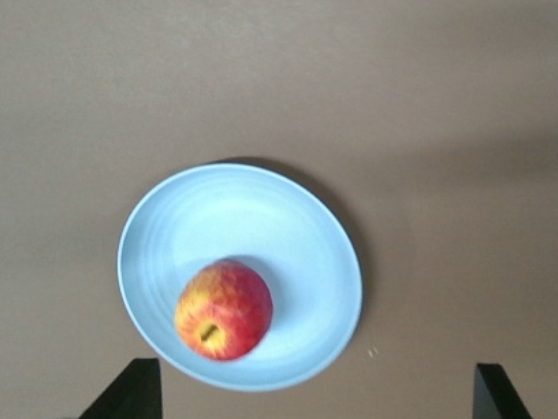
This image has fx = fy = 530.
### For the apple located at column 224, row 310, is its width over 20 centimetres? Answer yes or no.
no

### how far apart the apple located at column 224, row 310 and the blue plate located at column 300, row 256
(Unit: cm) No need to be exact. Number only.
8

